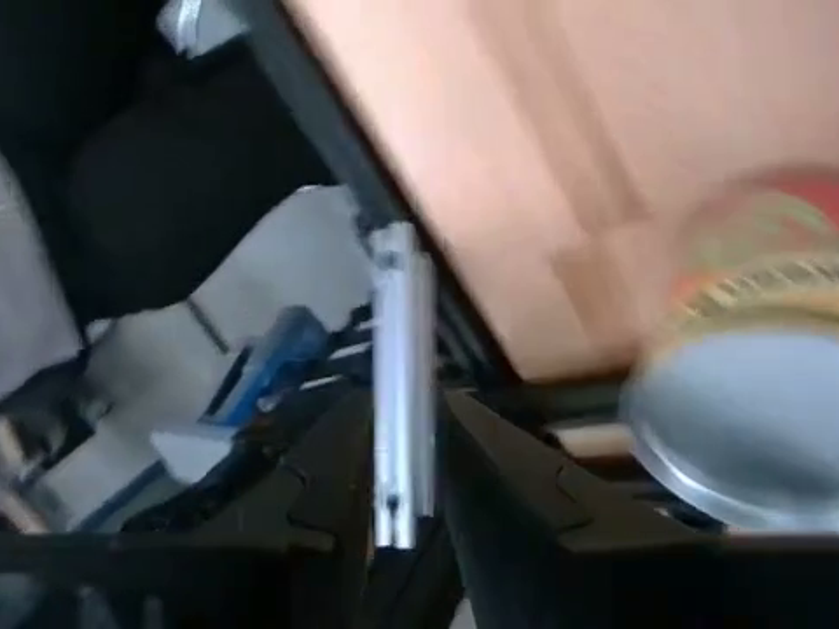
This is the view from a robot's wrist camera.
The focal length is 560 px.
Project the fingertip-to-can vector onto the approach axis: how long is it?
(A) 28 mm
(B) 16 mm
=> A
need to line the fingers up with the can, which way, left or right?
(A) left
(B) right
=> B
